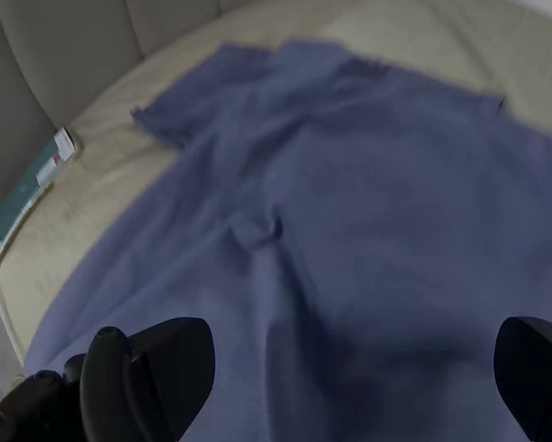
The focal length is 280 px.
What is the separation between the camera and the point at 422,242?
0.471 feet

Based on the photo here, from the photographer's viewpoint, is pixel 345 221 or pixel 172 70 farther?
pixel 172 70

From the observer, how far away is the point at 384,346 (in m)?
0.119

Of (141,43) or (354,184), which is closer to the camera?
(354,184)

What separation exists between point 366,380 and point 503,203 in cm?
14.5

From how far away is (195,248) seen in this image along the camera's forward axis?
16.7 cm

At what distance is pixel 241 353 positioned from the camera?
131 millimetres

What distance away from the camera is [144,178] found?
205 millimetres

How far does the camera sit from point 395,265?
140mm

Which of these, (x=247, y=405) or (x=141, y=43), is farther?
(x=141, y=43)

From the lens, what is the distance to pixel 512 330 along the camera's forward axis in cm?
6.4

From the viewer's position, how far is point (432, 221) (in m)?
0.149

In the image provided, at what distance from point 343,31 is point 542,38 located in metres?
0.446

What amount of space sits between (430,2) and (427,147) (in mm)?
446

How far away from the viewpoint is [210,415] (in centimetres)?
11.7

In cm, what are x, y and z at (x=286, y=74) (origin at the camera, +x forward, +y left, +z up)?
(25.2, -0.4, 14.3)

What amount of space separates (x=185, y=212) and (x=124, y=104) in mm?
189

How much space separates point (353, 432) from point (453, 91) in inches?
11.19

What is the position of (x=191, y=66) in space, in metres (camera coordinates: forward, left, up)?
(0.293, 0.110, 0.175)

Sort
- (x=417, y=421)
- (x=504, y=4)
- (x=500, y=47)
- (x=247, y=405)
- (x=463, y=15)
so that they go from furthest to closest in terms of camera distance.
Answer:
(x=504, y=4) > (x=463, y=15) > (x=500, y=47) > (x=247, y=405) > (x=417, y=421)

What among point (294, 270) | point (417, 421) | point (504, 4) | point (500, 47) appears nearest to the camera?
point (417, 421)

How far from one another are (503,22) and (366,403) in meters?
0.648

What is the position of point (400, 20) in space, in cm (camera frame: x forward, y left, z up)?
(31.2, -16.7, 29.9)
